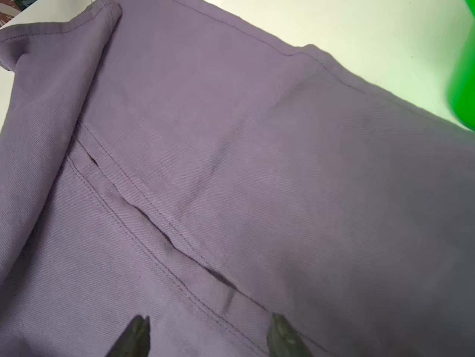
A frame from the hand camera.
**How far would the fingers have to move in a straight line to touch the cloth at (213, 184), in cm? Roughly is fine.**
approx. 14 cm

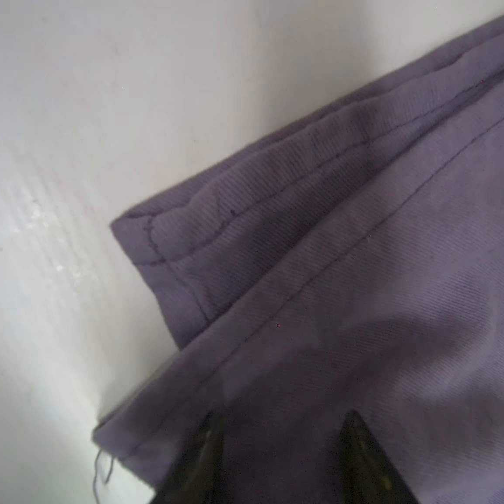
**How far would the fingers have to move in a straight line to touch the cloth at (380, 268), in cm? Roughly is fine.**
approx. 6 cm

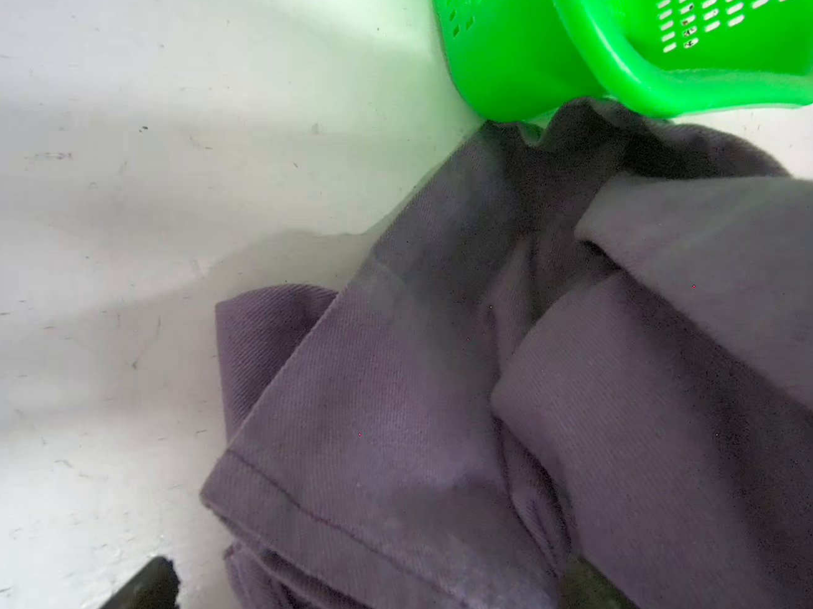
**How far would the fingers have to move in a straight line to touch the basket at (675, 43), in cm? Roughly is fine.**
approx. 39 cm

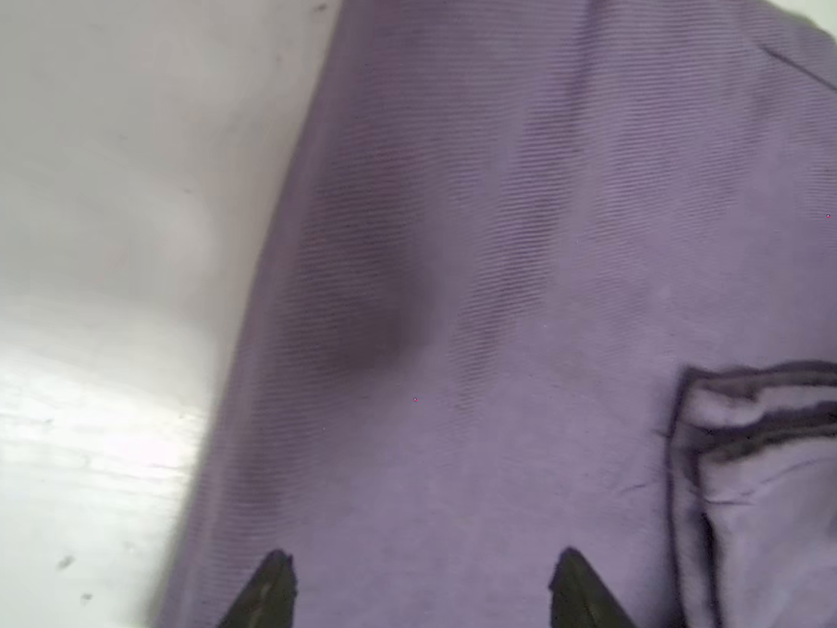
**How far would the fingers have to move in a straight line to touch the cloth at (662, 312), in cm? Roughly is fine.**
approx. 11 cm

